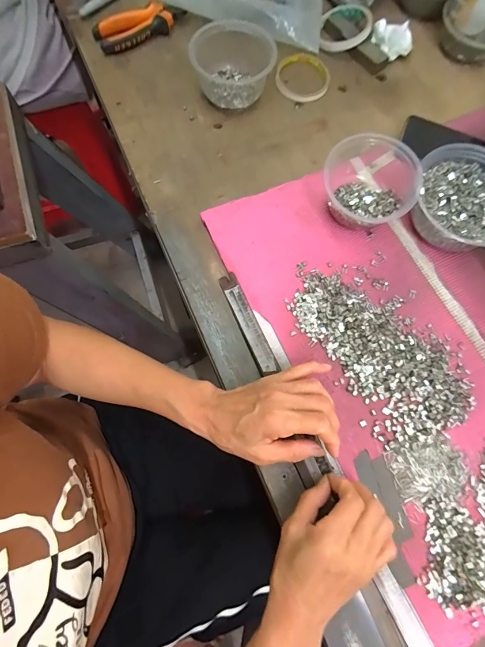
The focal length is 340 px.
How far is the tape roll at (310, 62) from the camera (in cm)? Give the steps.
Edges: (275, 77), (330, 78)
True size ≈ 8.5 cm
Size in the image = √((330 - 275)² + (78 - 77)²) = 55 px
Distance = focal length · true size / size in the image = 340 · 8.5 / 55 = 52.5 cm
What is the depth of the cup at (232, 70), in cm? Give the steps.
Edges: (188, 55), (277, 55)
True size ≈ 12.8 cm
Size in the image = 277 - 188 = 89 px
Distance = focal length · true size / size in the image = 340 · 12.8 / 89 = 48.9 cm
